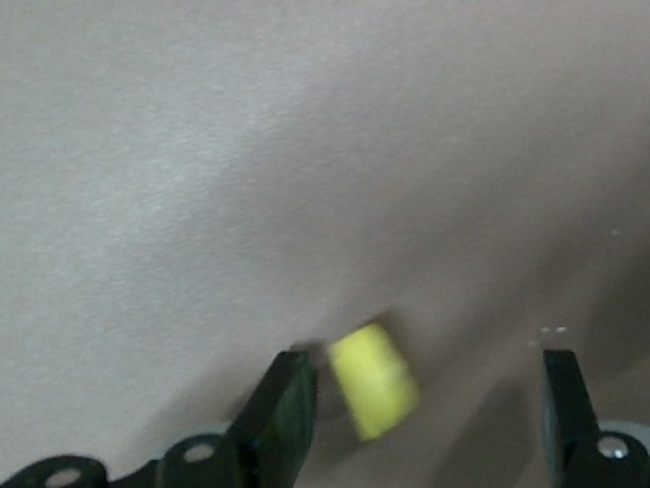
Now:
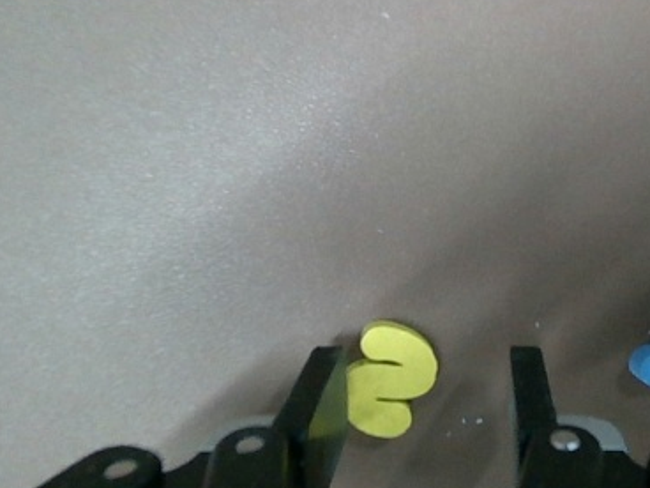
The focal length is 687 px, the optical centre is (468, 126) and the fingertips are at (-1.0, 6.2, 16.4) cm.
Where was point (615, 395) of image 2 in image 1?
out of view
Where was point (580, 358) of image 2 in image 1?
[646, 279]
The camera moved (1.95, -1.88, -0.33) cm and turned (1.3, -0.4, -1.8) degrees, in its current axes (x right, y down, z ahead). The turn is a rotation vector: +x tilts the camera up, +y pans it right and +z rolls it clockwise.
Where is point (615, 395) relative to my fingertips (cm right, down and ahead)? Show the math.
Match in image 1: out of view, so can't triangulate
Depth by eye ≈ 17.4 cm
Right of the camera = (x - centre x) × depth / focal length = (615 - 468) × 17.4 / 687 = 3.7 cm
Down from the camera = (y - centre y) × depth / focal length = (395 - 126) × 17.4 / 687 = 6.8 cm
Offset = (right, down, depth) - fingertips = (3.7, 6.8, 17.4) - (-1.0, 6.2, 16.4) = (4.7, 0.6, 1.0) cm
Between the fingers? maybe
